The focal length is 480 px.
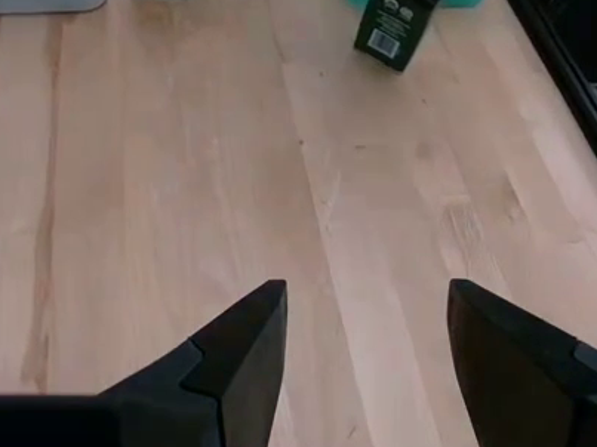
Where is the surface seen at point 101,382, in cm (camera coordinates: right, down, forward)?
(-11.7, 9.5, 29.3)

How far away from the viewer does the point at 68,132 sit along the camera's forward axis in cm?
37.1

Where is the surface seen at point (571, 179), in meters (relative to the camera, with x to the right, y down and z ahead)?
(0.257, -0.041, 0.436)

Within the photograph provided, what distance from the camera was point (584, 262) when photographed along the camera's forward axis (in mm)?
393

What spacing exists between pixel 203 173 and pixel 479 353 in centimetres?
31.2

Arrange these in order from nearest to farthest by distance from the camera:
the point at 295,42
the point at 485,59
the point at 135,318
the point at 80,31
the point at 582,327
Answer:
the point at 135,318 → the point at 582,327 → the point at 80,31 → the point at 295,42 → the point at 485,59

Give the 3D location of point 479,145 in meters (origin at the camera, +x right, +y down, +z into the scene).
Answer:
(0.169, -0.073, 0.437)

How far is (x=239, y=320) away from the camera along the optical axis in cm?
8.3

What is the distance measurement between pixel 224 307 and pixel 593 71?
6.332 ft

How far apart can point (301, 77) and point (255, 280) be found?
0.204 m

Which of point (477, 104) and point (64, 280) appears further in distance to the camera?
point (477, 104)

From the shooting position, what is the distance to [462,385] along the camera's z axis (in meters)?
0.094

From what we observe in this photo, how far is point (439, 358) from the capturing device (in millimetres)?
333

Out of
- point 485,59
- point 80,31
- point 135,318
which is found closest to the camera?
point 135,318

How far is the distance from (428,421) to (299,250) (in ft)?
0.476

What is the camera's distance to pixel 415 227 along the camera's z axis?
1.254 feet

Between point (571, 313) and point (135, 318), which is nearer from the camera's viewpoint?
point (135, 318)

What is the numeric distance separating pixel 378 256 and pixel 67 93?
0.278m

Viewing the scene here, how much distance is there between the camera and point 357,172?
1.307 feet

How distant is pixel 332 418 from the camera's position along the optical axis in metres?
0.303

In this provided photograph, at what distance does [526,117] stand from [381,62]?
0.156m

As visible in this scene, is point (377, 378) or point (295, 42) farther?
point (295, 42)

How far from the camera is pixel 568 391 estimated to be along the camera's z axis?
60mm
